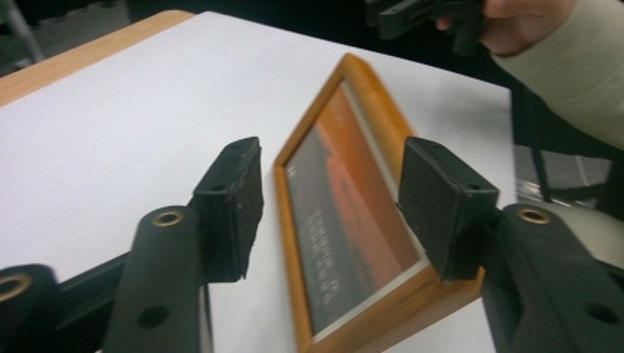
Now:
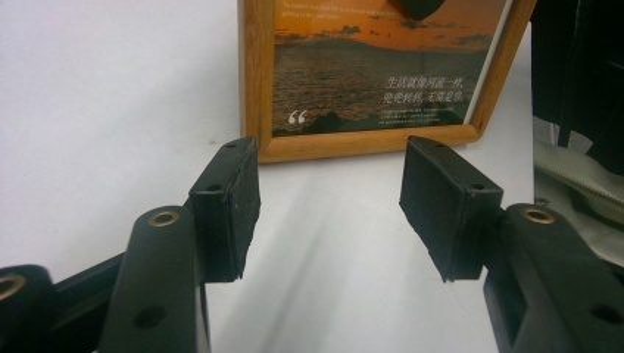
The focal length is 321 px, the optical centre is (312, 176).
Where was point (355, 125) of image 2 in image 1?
hidden
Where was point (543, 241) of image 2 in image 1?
on the gripper
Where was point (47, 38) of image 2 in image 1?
[101, 188]
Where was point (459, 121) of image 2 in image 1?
hidden
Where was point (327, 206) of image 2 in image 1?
hidden
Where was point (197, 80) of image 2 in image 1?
hidden
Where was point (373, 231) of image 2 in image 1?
hidden
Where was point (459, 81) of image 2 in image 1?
hidden
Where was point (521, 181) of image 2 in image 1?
hidden
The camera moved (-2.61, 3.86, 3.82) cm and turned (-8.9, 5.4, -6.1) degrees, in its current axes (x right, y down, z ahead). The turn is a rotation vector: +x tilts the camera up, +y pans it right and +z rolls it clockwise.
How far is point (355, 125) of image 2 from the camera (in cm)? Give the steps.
Same point in image 1: hidden, so can't triangulate
Depth ≈ 19.1 cm
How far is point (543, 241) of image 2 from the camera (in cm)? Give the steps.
Same point in image 1: it moves with the camera, so can't triangulate
Depth ≈ 6.4 cm
